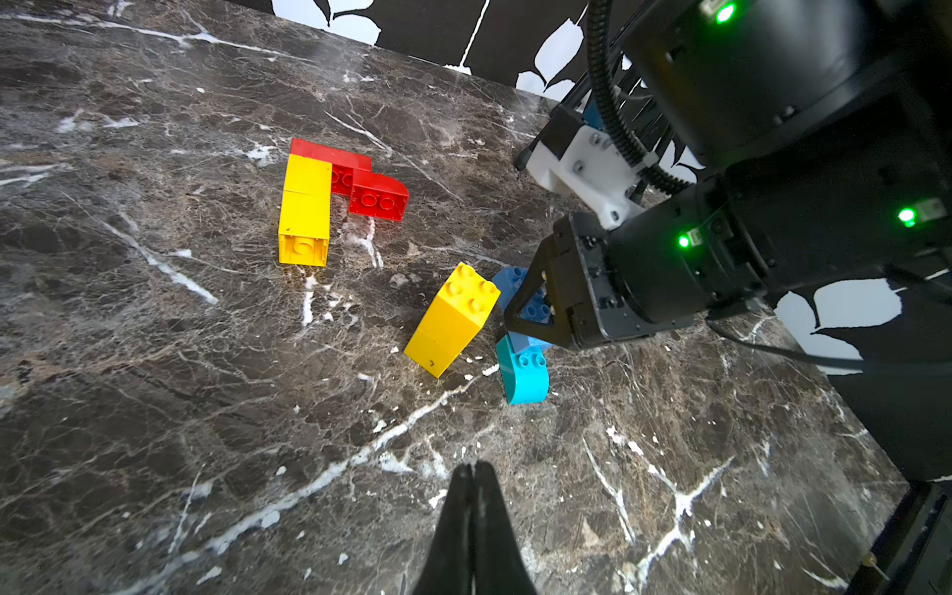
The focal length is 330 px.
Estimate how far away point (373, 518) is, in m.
0.187
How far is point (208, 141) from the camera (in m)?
0.274
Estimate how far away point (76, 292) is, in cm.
18.6
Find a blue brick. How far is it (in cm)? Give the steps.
Pixel: (523, 368)
Edge pixels: (501, 373), (546, 364)
Size in the image = sqrt((546 - 501)^2 + (373 - 364)^2) = 46 px
Physical size ≈ 3.5 cm
Depth = focal length * physical size / size in the image = 330 * 3.5 / 46 = 25.1 cm
